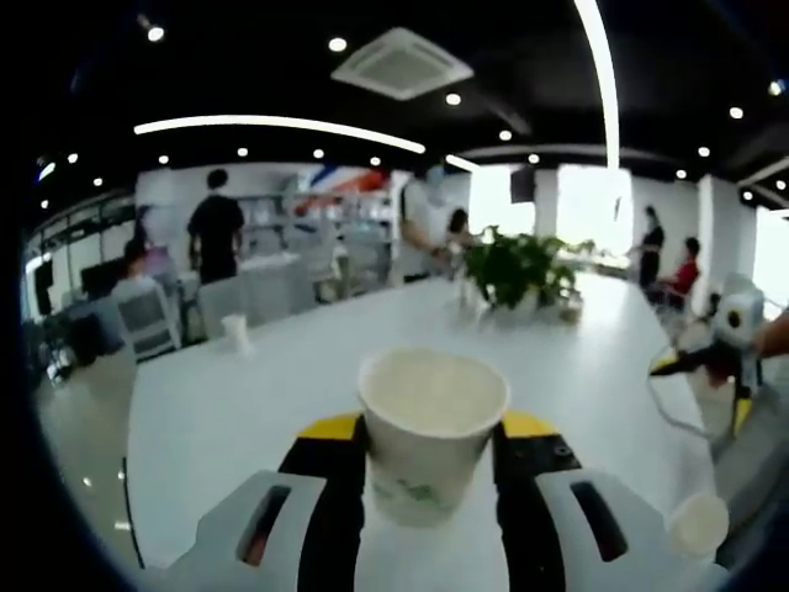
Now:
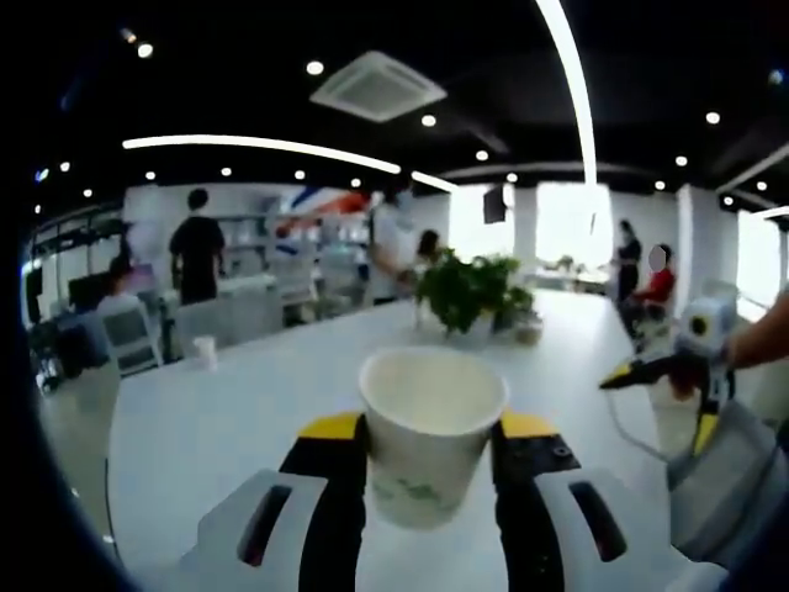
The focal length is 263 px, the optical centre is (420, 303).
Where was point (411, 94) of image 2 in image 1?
[435, 72]
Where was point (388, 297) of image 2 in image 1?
[421, 274]
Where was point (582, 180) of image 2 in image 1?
[604, 164]
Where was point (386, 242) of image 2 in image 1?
[418, 219]
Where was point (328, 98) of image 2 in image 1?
[351, 74]
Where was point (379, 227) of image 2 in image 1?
[411, 205]
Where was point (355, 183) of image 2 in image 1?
[375, 161]
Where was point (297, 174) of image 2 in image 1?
[316, 153]
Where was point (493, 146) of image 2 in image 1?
[516, 126]
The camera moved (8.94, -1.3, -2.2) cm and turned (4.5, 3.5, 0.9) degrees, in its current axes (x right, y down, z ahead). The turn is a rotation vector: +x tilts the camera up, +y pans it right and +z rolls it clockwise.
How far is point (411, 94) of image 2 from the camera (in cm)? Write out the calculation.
Same point in image 1: (435, 72)
Lens distortion: too large to triangulate
Depth: about 173.9 cm
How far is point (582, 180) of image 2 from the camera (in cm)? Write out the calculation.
Same point in image 1: (604, 164)
Lens distortion: too large to triangulate
Depth: about 401.6 cm
